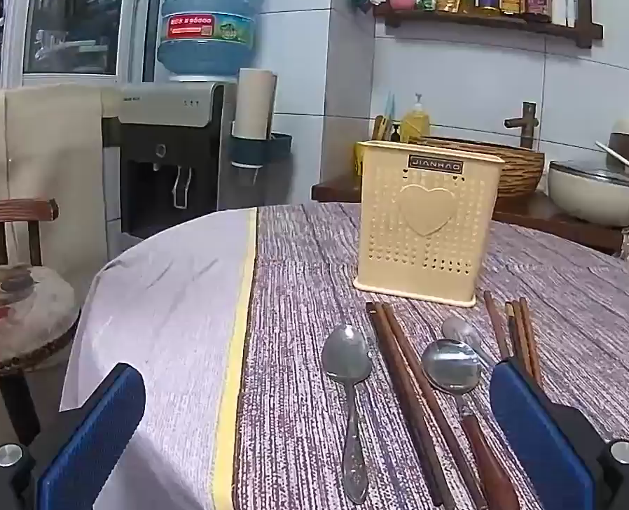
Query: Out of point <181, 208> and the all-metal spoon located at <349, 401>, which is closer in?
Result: The all-metal spoon located at <349, 401>.
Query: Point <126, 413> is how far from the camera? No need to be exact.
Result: 0.10 metres.
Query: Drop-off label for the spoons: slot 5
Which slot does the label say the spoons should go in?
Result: The label says the spoons should go in slot 5.
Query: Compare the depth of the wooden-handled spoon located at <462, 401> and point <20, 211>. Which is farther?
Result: Point <20, 211>.
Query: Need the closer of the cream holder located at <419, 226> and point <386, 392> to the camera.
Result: Point <386, 392>.
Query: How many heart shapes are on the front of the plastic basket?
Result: There is one heart shape on the front of the basket.
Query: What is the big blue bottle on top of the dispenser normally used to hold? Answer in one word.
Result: Water
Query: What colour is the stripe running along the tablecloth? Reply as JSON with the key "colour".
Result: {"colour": "yellow"}
